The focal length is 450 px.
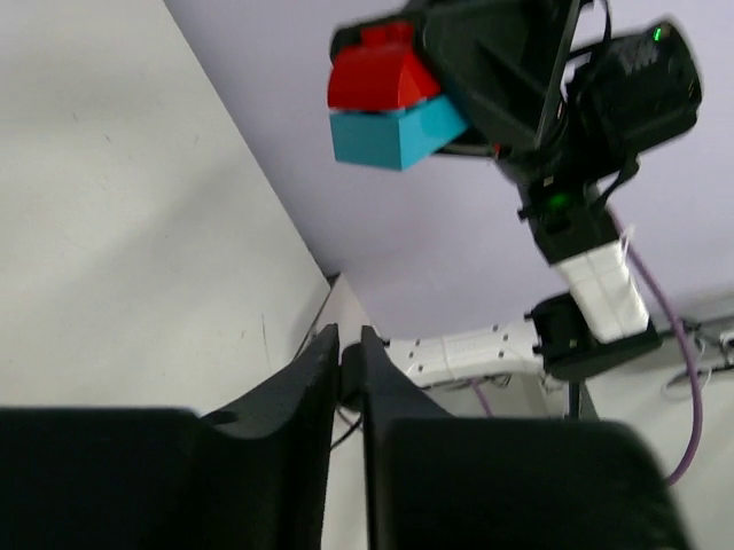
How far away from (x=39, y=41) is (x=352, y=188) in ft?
1.522

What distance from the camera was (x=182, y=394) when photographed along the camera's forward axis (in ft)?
1.560

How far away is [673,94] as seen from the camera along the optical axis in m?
0.253

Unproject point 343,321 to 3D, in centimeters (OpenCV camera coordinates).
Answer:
(-4.1, 8.0, 83.3)

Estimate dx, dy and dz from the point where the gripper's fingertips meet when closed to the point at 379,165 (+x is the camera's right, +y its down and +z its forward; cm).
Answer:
(1.1, -6.0, 1.8)

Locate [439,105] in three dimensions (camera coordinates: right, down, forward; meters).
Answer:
(0.028, -0.066, 0.170)

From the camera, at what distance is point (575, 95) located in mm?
272

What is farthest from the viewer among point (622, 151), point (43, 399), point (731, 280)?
point (731, 280)

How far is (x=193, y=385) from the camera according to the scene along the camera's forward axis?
492 mm

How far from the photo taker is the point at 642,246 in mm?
747

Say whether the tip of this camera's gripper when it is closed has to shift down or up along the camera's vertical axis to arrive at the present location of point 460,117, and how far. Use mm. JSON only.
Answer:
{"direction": "up", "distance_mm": 83}

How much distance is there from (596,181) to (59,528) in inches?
13.40

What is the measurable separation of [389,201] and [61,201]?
498 mm

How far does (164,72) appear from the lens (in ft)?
2.009

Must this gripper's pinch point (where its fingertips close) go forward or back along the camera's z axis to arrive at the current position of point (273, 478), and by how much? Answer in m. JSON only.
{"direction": "back", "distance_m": 0.094}

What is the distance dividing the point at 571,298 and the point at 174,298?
1.506 feet

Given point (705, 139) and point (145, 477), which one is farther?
point (705, 139)

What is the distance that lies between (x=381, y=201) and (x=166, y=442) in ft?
2.535

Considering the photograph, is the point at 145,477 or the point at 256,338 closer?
the point at 145,477

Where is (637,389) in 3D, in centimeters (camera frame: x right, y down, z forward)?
(59.3, 24.3, 97.0)

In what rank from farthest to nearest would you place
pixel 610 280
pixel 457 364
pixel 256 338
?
1. pixel 256 338
2. pixel 457 364
3. pixel 610 280

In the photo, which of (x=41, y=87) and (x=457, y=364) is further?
(x=457, y=364)

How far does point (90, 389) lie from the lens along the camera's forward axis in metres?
0.389

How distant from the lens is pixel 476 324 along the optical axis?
0.884 m

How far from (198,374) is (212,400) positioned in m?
0.034

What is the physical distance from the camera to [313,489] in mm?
98

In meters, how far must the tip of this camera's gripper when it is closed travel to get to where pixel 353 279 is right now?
0.733
